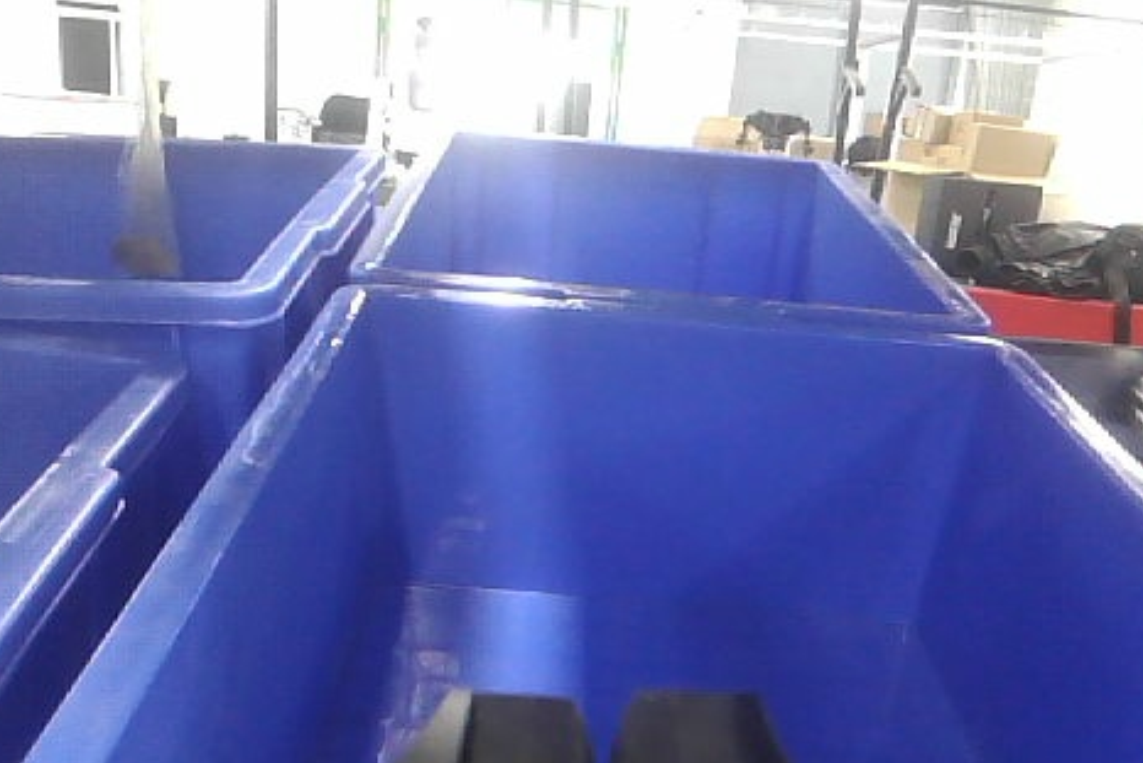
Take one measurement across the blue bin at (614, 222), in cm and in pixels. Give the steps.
Actual size ~ 34.0 cm
Opposite edges: (399, 203), (919, 251)
Size in pixels = sqrt((919 - 399)**2 + (251 - 203)**2) = 522 px
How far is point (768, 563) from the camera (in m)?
0.67
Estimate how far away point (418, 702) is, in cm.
57.9
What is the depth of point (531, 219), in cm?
106.4
